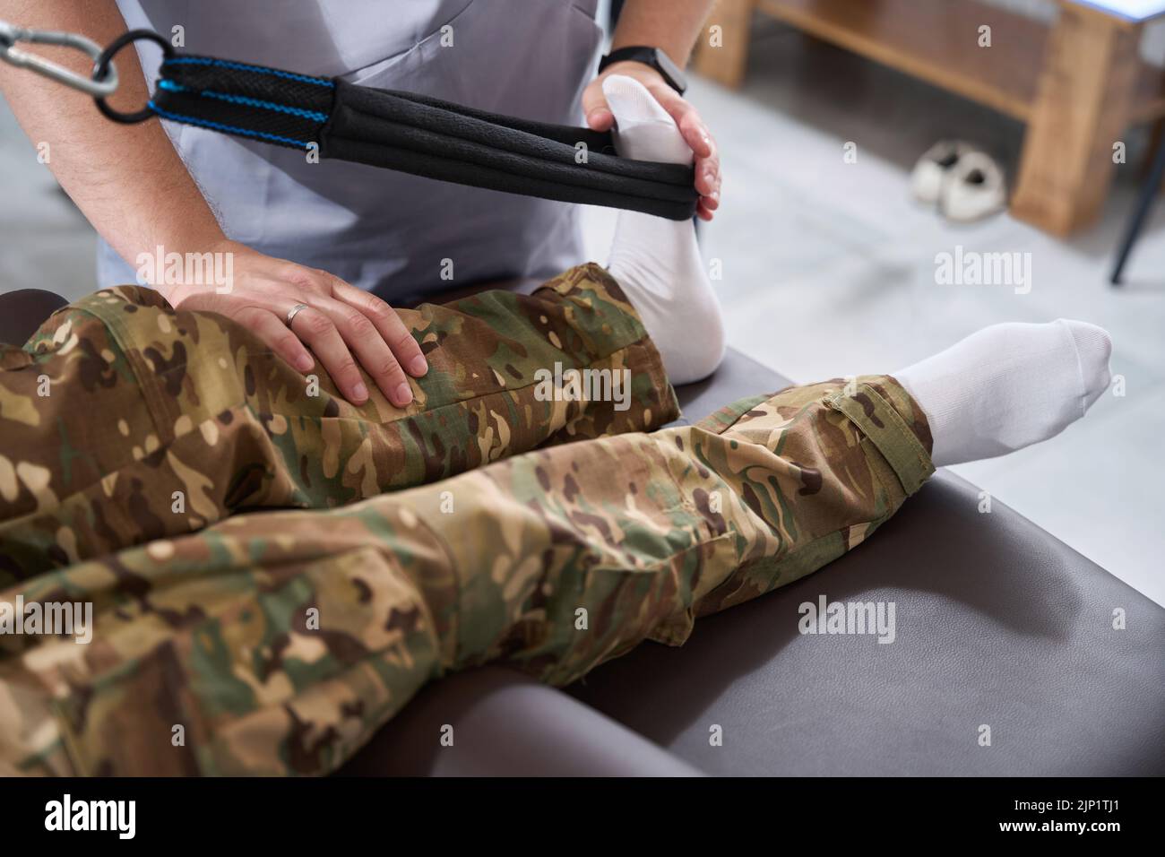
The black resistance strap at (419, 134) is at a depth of 137.6 cm.
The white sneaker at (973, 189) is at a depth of 252.5 cm.
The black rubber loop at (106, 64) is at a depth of 118.6 cm.
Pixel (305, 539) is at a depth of 117.4 cm.
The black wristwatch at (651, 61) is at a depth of 166.0 cm.
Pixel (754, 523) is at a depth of 134.9 cm.
